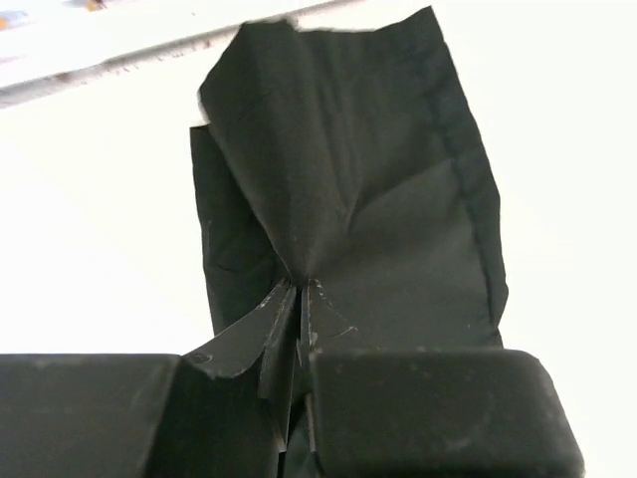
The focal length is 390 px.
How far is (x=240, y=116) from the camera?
0.739ft

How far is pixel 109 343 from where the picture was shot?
22.8cm

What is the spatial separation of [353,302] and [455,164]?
139 mm

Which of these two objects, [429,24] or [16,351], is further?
[429,24]

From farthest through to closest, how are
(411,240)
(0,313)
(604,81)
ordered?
1. (604,81)
2. (411,240)
3. (0,313)

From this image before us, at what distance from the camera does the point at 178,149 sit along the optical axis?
0.743ft

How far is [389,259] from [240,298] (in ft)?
0.359

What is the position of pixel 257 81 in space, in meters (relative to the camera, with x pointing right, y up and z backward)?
(-0.037, 0.095, -0.226)

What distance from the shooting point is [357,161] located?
260 mm

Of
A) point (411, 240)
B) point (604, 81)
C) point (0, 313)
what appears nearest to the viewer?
point (0, 313)

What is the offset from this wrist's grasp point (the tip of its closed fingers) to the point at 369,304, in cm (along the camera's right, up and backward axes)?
(3.9, -2.5, -11.9)

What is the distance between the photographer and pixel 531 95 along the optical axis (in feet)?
1.189

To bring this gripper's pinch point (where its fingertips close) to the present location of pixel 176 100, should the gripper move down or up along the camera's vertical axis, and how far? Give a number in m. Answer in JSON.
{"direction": "up", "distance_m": 0.099}

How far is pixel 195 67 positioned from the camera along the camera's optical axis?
0.735ft

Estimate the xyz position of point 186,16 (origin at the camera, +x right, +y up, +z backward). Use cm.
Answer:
(-7.8, 13.2, -22.3)

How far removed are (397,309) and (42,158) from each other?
0.762 ft

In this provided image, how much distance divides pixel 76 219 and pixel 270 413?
18.2 centimetres

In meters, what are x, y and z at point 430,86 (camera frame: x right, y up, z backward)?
(0.082, 0.119, -0.291)

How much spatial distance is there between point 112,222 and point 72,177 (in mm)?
30

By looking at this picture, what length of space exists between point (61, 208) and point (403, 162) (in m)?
0.216

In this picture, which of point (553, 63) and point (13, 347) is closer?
point (13, 347)

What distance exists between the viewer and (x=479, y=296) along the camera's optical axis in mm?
323

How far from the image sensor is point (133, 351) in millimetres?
235

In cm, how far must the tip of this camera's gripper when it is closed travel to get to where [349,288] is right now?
11.5

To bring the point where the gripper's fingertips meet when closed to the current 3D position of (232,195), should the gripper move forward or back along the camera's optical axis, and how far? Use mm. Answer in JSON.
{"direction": "forward", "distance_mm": 85}

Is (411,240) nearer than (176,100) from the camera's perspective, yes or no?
No

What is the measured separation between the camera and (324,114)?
24.5cm
